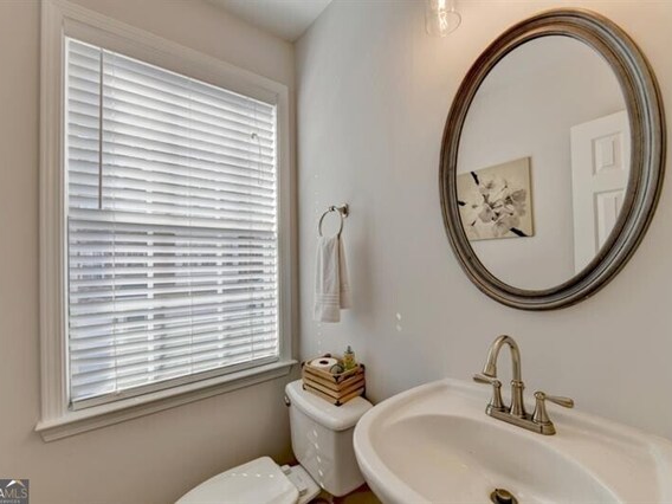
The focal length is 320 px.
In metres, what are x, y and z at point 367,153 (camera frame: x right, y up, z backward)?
(0.13, 0.41, -1.34)

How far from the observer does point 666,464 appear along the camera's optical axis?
612 millimetres

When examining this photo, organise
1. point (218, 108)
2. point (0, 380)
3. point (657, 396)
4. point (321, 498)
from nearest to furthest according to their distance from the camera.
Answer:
point (657, 396) → point (0, 380) → point (321, 498) → point (218, 108)

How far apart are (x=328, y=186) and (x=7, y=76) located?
3.98ft

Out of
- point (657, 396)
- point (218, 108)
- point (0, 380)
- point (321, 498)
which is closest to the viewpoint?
point (657, 396)

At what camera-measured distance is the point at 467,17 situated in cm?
101

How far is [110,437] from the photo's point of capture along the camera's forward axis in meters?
1.24

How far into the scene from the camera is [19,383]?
1084 mm

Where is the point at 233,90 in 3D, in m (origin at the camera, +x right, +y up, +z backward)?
(-0.51, 0.80, -1.60)

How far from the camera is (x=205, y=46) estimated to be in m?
1.52

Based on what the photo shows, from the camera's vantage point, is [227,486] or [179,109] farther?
[179,109]

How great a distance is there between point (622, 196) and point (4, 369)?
6.05 feet

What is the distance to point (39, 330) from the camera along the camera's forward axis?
43.8 inches

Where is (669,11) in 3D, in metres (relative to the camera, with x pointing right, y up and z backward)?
(0.69, 0.50, -0.67)

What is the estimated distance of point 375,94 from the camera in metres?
1.31

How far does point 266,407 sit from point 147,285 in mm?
832

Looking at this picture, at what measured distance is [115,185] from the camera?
4.25 ft

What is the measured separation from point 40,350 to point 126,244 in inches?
18.0

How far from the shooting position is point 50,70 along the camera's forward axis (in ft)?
3.76

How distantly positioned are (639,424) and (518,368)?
244 millimetres

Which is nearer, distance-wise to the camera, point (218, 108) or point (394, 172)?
point (394, 172)

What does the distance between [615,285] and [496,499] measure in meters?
0.57
